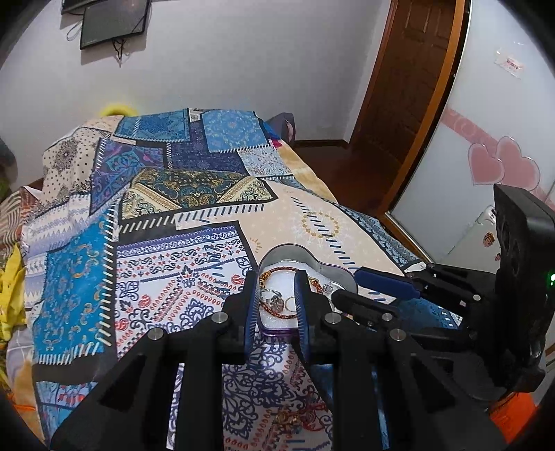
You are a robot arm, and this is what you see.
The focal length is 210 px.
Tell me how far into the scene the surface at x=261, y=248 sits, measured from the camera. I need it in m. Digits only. 0.263
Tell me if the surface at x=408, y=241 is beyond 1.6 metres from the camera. nope
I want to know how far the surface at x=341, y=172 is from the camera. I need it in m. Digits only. 1.767
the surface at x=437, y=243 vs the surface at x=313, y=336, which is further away surface at x=437, y=243
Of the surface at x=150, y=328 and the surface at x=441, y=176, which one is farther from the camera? surface at x=441, y=176
